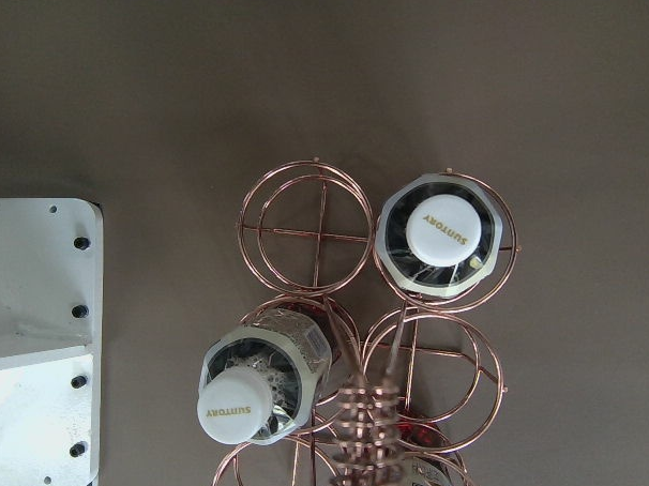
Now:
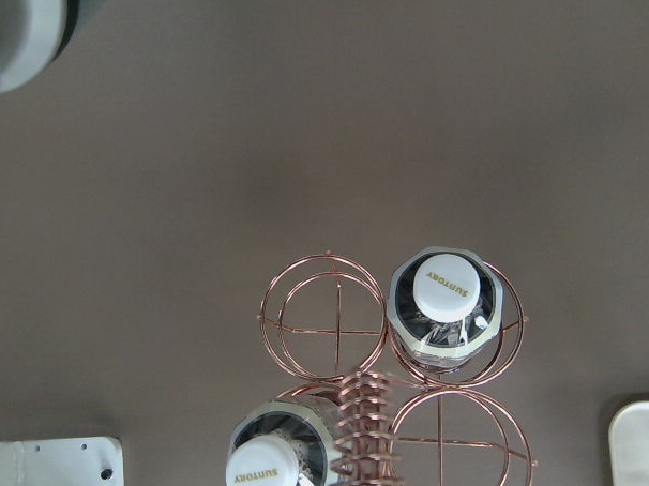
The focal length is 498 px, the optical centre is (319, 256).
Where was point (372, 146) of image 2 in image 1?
out of view
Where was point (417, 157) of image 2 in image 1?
out of view
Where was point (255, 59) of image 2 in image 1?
out of view
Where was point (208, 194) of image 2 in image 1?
out of view
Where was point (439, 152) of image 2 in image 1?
out of view
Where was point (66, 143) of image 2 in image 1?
out of view
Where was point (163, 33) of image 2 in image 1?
out of view
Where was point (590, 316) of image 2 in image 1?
out of view
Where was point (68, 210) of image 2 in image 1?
out of view
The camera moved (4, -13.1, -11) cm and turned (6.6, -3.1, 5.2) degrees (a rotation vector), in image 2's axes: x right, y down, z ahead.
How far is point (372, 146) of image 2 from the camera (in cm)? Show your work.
Match in image 1: out of view, so can't triangulate
Depth by eye ≈ 55.6 cm
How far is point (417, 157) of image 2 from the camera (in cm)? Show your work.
Match in image 1: out of view, so can't triangulate
Depth by eye ≈ 54.7 cm
